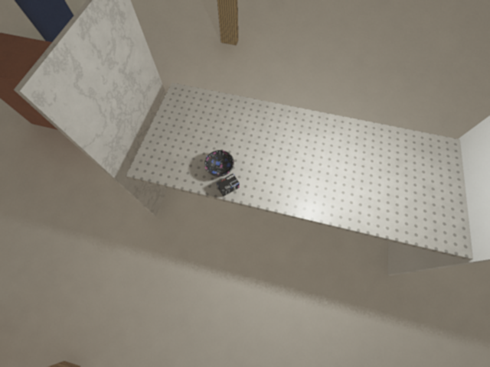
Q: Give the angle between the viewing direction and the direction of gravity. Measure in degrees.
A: 24 deg.
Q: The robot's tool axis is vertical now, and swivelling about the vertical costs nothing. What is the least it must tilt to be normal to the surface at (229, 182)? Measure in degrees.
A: 1 deg.
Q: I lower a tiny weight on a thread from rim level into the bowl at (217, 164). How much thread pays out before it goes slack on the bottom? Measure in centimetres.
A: 5.6 cm.
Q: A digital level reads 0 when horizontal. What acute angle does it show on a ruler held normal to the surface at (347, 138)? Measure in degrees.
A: 90 deg.
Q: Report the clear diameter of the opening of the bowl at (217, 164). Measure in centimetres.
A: 13.2 cm.
